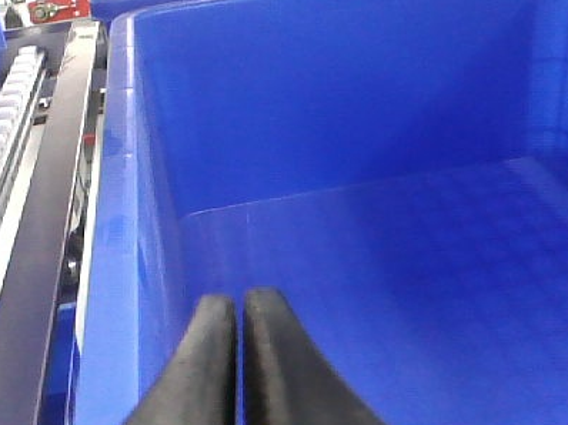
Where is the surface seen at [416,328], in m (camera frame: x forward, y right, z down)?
(0.413, 0.074, 0.065)

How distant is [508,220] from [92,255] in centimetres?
33.5

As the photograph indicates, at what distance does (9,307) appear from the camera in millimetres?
439

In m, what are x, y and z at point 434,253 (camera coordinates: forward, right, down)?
(0.470, 0.097, 0.026)

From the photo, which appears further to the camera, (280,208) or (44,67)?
(44,67)

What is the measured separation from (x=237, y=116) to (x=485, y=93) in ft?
0.60

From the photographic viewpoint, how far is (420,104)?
51.9 centimetres

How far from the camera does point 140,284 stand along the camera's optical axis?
228 millimetres

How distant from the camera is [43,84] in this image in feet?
2.90

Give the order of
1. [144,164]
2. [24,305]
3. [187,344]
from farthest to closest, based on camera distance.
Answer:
1. [24,305]
2. [144,164]
3. [187,344]

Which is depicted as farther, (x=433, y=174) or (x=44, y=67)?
(x=44, y=67)

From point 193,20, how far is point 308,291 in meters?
0.19

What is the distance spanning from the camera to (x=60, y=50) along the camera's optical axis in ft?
3.11

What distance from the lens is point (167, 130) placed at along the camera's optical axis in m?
0.48

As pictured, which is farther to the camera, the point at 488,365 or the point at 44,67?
the point at 44,67

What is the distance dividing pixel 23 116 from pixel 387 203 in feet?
1.47

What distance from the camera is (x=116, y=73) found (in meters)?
0.37

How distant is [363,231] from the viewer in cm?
49.3

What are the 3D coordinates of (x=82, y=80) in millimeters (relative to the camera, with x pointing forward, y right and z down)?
(768, -225, -147)

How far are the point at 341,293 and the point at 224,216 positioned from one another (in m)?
0.12

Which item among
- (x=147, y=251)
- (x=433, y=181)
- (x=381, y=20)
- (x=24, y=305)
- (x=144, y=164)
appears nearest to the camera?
(x=147, y=251)

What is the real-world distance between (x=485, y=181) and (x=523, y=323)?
0.488ft

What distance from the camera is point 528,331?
405 millimetres
